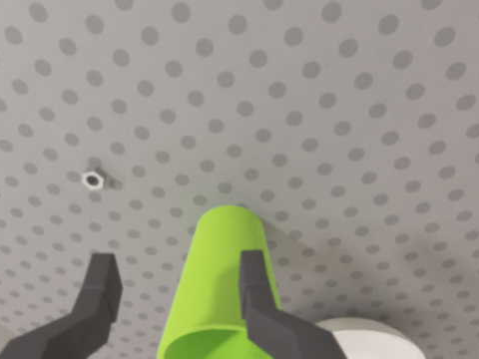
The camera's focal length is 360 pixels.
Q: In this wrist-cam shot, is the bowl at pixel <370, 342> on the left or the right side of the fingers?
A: right
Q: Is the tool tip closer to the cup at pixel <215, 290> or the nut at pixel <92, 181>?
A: cup
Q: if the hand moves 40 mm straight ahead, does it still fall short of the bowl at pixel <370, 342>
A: yes
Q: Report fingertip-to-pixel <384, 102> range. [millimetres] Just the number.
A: 142
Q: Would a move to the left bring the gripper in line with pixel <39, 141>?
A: yes
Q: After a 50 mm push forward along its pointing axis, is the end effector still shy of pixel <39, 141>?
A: yes
